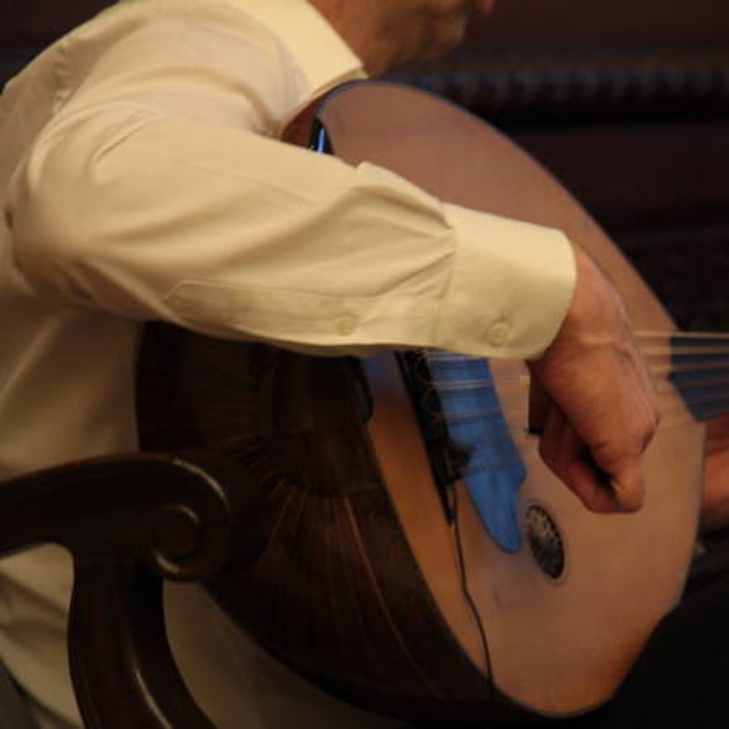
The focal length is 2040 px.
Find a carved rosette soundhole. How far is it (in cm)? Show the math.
Location: (545, 541)
Endpoints: (533, 504), (558, 579)
Size in pixels = √((558 − 533)² + (579 − 504)²) = 79 px
True size ≈ 4.9 cm
Depth = focal length × true size / size in pixels = 2040 × 4.9 / 79 = 126.5 cm
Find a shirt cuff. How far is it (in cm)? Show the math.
Location: (504, 287)
Endpoints: (490, 357), (517, 221)
Size in pixels = √((517 − 490)² + (357 − 221)²) = 139 px
True size ≈ 7.6 cm
Depth = focal length × true size / size in pixels = 2040 × 7.6 / 139 = 111.5 cm
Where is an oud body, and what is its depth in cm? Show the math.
Location: (405, 491)
Endpoints: (303, 117), (517, 720)
Size in pixels = √((517 − 303)² + (720 − 117)²) = 640 px
True size ≈ 36.0 cm
Depth = focal length × true size / size in pixels = 2040 × 36.0 / 640 = 114.8 cm
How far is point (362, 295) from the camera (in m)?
1.07
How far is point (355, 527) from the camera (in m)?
1.11
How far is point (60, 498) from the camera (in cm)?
105.9
